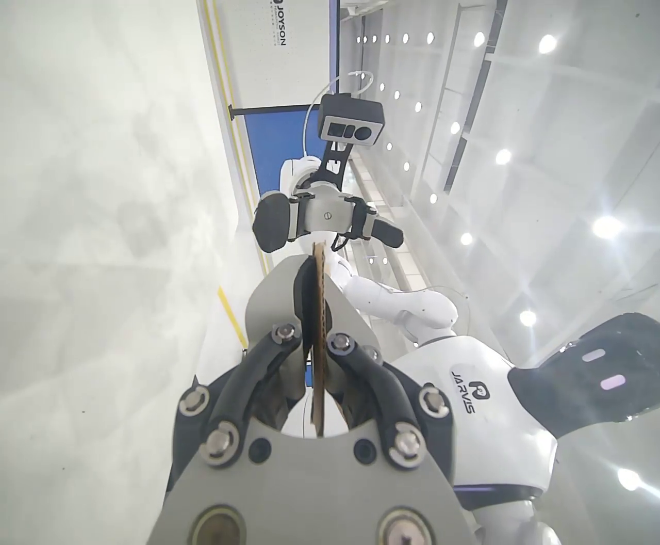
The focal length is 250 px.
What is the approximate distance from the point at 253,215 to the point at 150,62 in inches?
135.16

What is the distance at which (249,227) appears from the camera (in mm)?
3308

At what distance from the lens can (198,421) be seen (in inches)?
2.62

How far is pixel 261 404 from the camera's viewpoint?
0.075 meters

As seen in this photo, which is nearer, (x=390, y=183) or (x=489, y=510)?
(x=489, y=510)

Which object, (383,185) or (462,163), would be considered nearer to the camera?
(462,163)

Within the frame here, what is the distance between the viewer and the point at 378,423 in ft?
0.209

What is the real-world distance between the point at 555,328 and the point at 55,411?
4.754 m

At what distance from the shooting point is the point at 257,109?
2562 millimetres

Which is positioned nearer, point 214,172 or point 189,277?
point 189,277

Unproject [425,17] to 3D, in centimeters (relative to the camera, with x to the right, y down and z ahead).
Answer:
(210.2, -496.1, 431.3)

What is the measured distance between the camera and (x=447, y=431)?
2.47 inches

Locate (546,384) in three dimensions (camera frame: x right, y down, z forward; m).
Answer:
(0.436, 0.202, 0.436)

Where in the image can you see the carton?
(320,372)

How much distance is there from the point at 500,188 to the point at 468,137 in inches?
44.73

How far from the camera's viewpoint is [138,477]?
238 millimetres

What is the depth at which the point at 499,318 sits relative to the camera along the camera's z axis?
408.6 centimetres

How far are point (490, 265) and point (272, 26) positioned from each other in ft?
14.715
